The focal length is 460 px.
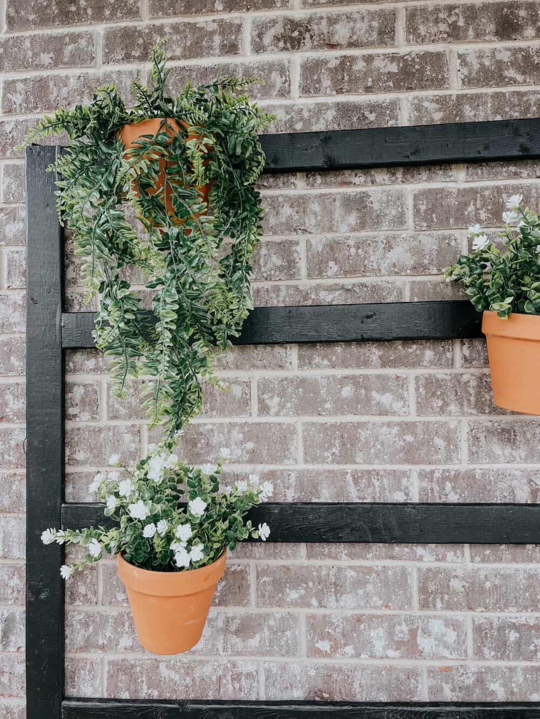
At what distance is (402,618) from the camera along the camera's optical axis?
107cm

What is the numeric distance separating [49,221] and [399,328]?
85 centimetres

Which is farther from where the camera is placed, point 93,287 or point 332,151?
point 332,151

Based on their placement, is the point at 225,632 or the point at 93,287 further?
the point at 225,632

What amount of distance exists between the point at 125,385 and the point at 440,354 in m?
0.71

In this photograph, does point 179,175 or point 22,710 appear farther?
point 22,710

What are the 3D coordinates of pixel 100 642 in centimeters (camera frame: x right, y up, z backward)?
(-41, -68, -110)

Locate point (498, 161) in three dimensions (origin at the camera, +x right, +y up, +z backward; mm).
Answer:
(532, 461, -1076)

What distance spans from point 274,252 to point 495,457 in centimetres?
70

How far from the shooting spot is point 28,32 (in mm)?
1146

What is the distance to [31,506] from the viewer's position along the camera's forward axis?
108 cm

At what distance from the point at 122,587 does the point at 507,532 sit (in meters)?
0.90

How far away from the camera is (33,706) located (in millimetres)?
1071

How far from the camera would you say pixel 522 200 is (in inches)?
41.9

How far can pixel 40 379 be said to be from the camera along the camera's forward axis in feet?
3.56

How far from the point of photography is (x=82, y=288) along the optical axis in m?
1.13

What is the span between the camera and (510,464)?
1.07 meters

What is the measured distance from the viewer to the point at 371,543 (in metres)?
1.07

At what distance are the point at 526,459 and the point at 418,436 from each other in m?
0.25

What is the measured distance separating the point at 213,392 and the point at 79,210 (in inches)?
19.0

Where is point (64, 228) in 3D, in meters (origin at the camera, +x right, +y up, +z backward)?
(-0.50, 0.32, -1.12)
